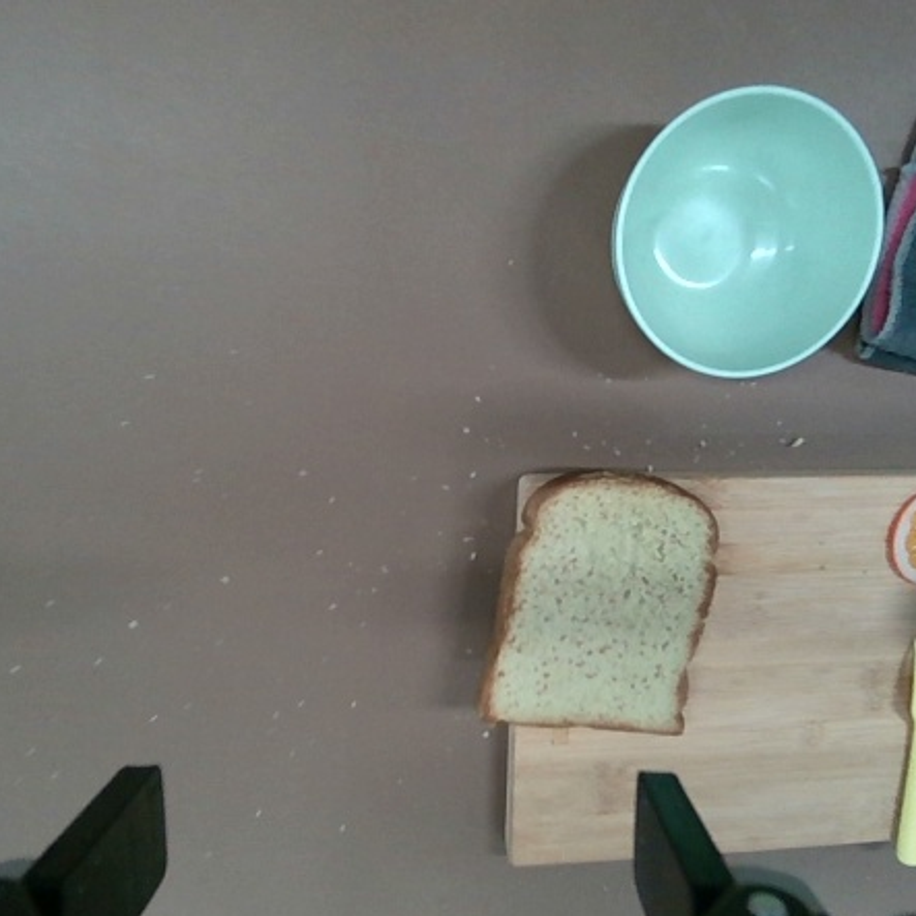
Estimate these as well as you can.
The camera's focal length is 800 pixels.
lateral move to align with the cutting board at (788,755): right 21cm
the darker bread slice offset from gripper (L/R): right 9cm
